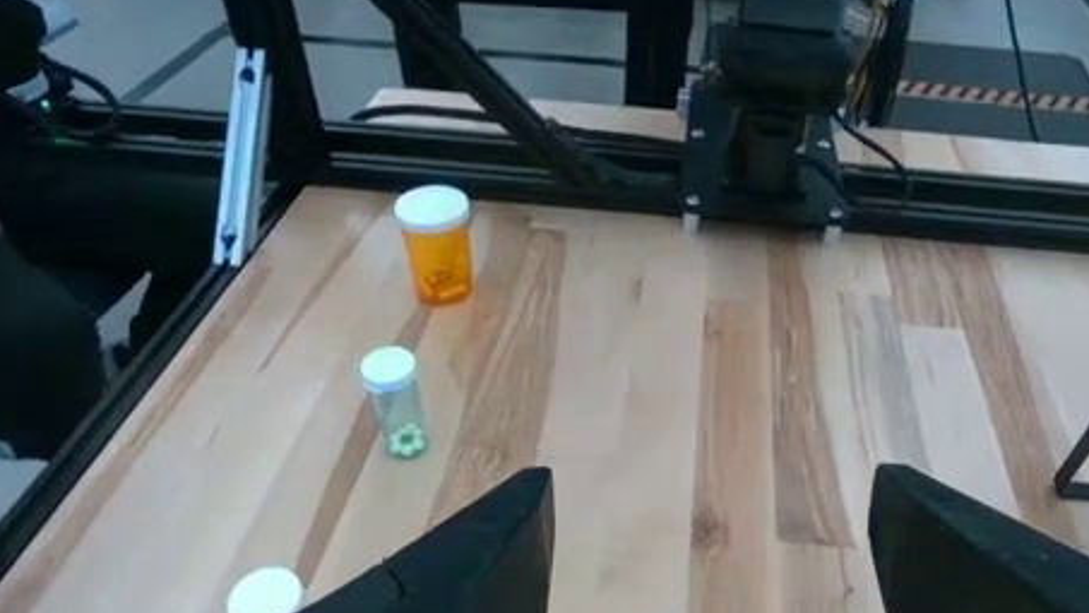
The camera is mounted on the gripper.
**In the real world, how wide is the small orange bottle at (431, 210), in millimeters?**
39 mm.

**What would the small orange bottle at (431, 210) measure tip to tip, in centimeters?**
8 cm.

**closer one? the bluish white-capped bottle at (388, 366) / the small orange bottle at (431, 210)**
The bluish white-capped bottle.

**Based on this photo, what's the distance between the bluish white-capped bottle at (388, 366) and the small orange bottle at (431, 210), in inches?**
5 in.

